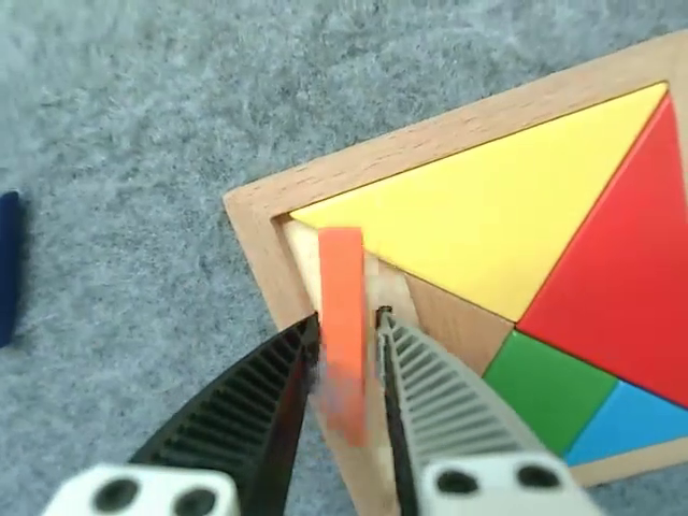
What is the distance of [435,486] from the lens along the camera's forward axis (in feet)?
0.242

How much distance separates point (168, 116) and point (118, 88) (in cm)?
1.4

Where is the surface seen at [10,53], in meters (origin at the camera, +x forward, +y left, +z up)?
(0.125, 0.087, 0.054)

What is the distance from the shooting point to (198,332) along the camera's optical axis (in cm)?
14.7

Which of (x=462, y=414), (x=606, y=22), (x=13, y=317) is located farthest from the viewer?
(x=13, y=317)

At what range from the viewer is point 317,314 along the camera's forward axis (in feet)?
0.429

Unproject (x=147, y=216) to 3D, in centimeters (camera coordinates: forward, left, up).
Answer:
(13.7, 5.5, 1.2)

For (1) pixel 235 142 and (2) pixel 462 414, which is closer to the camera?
(2) pixel 462 414

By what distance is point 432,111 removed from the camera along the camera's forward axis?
12.7cm

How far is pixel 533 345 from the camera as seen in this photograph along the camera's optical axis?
13.4 centimetres

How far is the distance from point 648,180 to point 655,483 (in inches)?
4.01

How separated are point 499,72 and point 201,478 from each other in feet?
0.370

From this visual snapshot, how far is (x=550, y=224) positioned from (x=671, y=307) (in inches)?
1.65

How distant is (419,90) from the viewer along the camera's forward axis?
0.413ft

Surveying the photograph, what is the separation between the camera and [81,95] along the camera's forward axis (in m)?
0.128

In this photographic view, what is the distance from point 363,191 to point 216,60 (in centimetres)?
5.1

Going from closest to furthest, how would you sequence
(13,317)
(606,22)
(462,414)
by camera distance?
1. (462,414)
2. (606,22)
3. (13,317)

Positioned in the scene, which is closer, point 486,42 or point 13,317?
point 486,42

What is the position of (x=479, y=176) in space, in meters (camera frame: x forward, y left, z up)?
(0.122, -0.034, 0.021)

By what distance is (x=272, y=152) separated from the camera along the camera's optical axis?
0.131 m

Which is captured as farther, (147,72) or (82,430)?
(82,430)

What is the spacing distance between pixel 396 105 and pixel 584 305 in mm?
73

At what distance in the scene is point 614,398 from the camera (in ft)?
0.454
